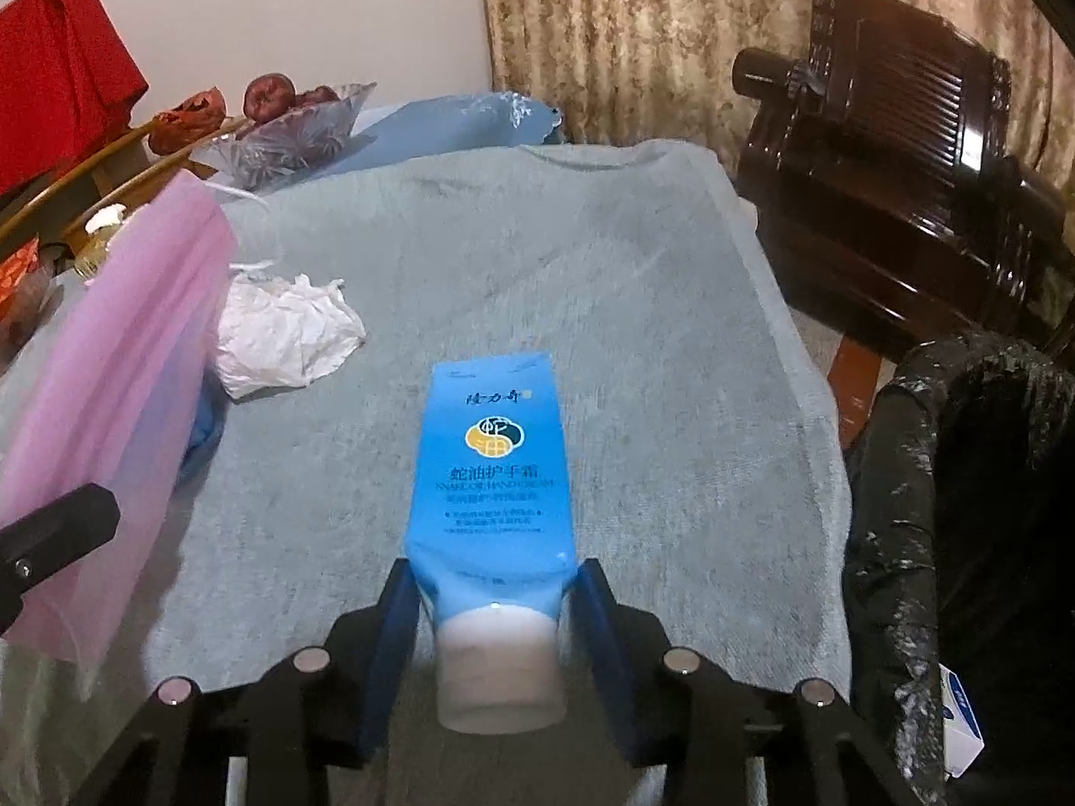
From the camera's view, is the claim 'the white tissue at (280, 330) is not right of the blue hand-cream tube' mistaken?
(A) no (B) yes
(A)
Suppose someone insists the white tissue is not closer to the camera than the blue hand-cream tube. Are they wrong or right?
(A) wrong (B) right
(B)
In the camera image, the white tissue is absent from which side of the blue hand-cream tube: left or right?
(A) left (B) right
(B)
